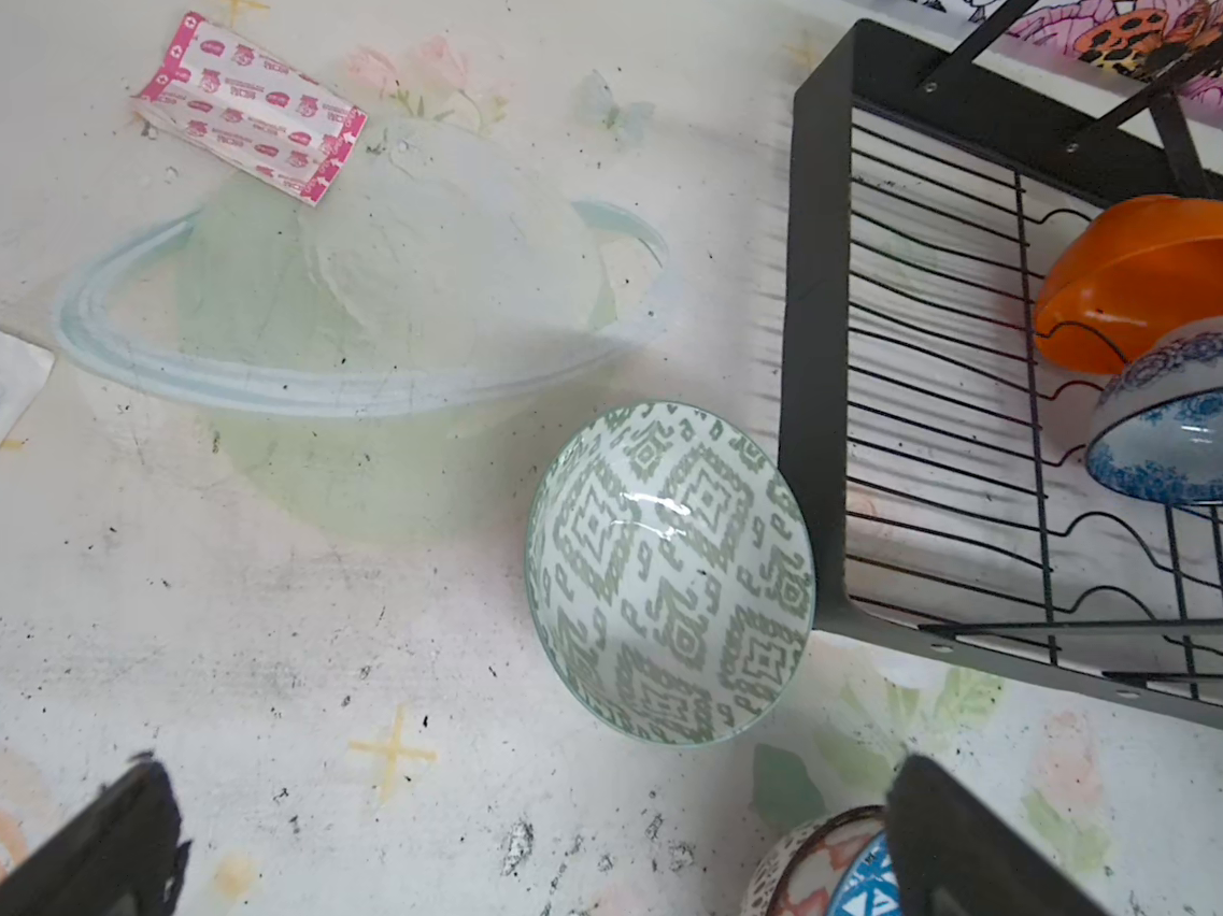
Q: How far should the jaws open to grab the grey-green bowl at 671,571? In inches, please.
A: 4.6 inches.
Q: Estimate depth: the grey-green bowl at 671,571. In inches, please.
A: 12.8 inches.
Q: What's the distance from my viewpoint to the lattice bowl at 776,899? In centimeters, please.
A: 24.4 centimeters.
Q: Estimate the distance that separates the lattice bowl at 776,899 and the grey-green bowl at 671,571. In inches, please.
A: 4.7 inches.
